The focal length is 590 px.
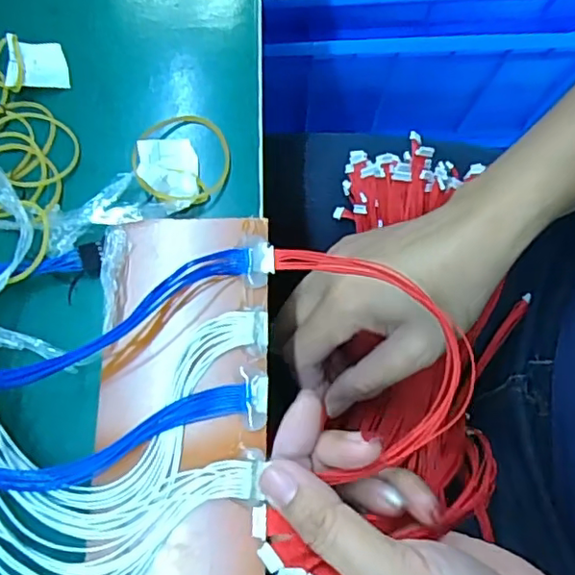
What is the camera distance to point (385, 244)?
31.7 cm

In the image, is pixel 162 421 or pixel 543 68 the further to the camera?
pixel 543 68

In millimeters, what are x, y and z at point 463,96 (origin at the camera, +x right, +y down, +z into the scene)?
(229, -248, 763)

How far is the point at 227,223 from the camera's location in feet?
0.904

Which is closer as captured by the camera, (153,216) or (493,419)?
(153,216)

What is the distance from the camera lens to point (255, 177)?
0.290 meters

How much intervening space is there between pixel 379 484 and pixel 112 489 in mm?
112

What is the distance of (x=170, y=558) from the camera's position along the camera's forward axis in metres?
0.239

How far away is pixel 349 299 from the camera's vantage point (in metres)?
0.298

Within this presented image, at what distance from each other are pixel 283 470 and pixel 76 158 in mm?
181

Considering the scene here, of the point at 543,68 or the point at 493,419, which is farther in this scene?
the point at 543,68

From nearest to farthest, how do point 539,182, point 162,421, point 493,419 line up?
point 162,421 → point 539,182 → point 493,419

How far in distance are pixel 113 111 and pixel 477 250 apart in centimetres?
19.9

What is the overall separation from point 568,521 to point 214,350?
0.720ft

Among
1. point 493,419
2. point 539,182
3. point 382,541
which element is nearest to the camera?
point 382,541

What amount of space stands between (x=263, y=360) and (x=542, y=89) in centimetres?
66.5

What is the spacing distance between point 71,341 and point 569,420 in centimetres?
27.3

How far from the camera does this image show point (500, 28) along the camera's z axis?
74.9 cm

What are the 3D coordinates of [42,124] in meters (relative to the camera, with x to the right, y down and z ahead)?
(-0.125, -0.084, 0.295)

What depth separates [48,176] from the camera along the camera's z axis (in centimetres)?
28.7

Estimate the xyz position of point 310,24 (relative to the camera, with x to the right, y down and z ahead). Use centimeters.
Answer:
(2.8, -33.0, 72.9)

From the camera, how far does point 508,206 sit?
304mm

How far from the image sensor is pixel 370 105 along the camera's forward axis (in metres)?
0.781
